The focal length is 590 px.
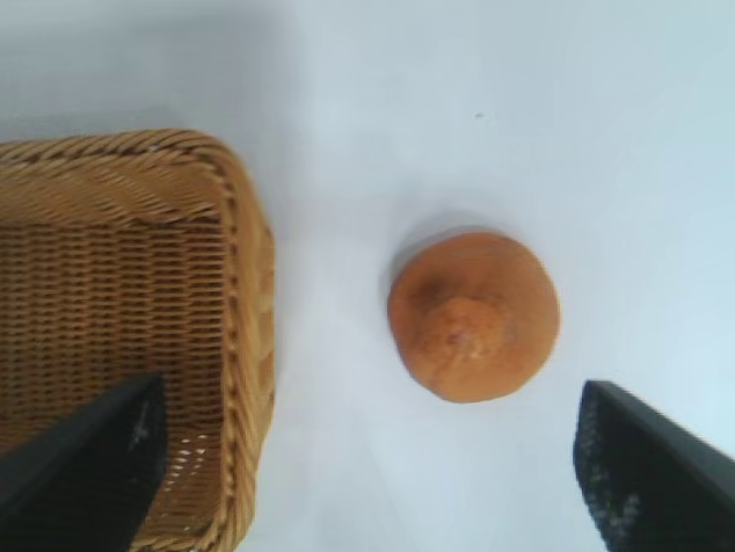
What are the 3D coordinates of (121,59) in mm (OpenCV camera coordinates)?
(-148, -130, 359)

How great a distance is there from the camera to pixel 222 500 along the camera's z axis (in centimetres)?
25.0

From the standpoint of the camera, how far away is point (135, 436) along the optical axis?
0.11 meters

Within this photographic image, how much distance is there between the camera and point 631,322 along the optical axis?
30.2 cm

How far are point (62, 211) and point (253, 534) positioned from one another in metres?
0.21

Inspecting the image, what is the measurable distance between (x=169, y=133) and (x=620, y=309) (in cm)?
23.2

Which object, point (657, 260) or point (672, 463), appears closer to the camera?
point (672, 463)

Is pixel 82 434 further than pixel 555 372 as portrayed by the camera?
No

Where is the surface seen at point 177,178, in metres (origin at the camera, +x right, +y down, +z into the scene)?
(-0.090, -0.047, 0.283)

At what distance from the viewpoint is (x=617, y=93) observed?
301 millimetres

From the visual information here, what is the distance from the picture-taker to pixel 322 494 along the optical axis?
0.34 m

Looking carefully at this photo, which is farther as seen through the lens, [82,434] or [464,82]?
[464,82]

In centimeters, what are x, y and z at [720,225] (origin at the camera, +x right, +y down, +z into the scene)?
(17.3, -2.5, 29.3)

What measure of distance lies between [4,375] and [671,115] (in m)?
0.41

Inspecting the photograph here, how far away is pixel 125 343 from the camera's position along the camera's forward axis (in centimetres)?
35.3

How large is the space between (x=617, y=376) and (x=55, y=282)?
12.78 inches

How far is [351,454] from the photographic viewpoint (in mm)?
335

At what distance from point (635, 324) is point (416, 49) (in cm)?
18.5

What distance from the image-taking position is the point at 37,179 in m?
0.29

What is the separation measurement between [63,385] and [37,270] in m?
0.07

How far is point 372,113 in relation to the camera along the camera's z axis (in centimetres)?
32.8
